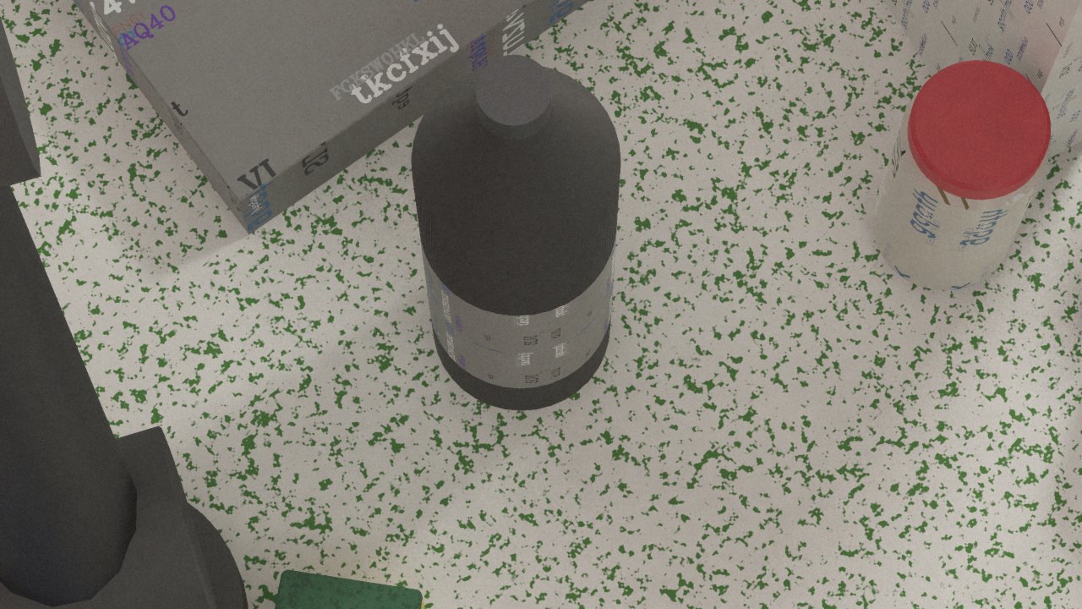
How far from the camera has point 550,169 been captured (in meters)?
1.176

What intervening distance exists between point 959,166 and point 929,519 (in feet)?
0.633

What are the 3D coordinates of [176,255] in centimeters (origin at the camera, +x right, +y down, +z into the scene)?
(-18.2, -2.4, 145.1)

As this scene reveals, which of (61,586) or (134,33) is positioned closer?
(61,586)

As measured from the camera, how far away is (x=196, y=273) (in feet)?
4.752

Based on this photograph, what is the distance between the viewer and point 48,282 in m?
1.092

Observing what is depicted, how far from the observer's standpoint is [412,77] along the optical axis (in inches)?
56.17

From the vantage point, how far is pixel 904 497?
1412 mm

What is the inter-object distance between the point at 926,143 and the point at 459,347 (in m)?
0.236

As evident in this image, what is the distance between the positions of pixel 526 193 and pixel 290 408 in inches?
11.43

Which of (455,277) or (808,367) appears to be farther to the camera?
(808,367)

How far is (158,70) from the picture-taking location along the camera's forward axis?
1.428 metres

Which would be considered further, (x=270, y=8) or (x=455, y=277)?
(x=270, y=8)

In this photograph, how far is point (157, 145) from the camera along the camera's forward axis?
1.469m

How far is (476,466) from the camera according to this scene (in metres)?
1.418

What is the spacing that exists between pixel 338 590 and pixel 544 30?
31.5 centimetres

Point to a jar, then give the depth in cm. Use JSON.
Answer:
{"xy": [961, 174], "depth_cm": 131.0}

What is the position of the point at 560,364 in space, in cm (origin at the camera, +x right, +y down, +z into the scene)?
(0.9, 2.8, 136.5)
